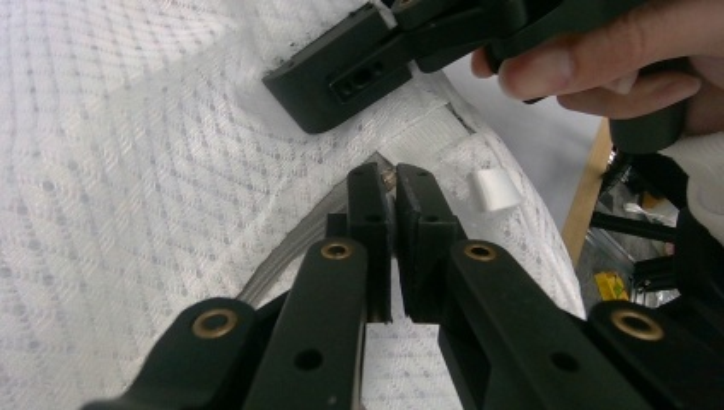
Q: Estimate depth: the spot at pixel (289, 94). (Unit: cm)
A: 11.2 cm
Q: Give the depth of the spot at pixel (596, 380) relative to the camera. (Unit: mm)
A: 46 mm
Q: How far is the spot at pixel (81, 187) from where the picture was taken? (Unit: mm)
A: 115 mm
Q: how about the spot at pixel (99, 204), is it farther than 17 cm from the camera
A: no
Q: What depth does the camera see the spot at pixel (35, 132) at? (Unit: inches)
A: 4.6 in
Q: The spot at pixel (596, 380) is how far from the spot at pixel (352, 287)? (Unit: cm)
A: 3.7 cm
